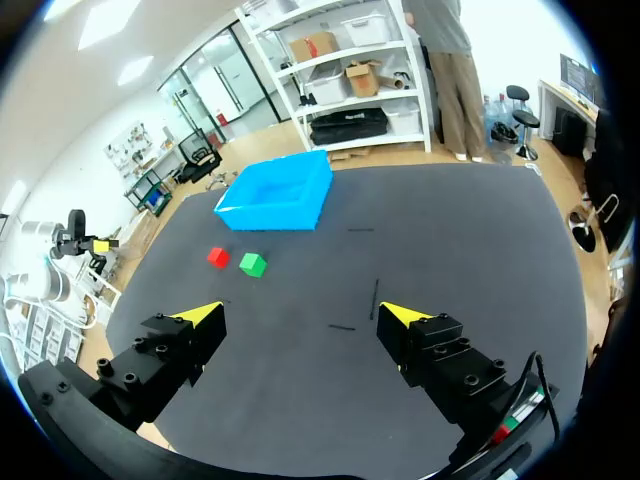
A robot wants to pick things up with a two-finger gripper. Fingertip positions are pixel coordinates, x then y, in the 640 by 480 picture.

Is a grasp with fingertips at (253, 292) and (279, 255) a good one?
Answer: No

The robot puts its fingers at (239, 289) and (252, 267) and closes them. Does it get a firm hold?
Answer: No

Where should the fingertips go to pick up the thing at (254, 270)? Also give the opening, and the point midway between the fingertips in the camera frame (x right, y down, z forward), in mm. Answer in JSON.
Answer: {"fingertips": [[244, 284], [266, 251]], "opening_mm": 74, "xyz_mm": [-96, 62, 371]}

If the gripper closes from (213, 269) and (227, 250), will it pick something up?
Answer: Yes

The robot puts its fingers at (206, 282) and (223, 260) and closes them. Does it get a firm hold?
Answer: No

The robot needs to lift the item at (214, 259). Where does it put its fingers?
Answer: [[212, 269], [229, 249]]

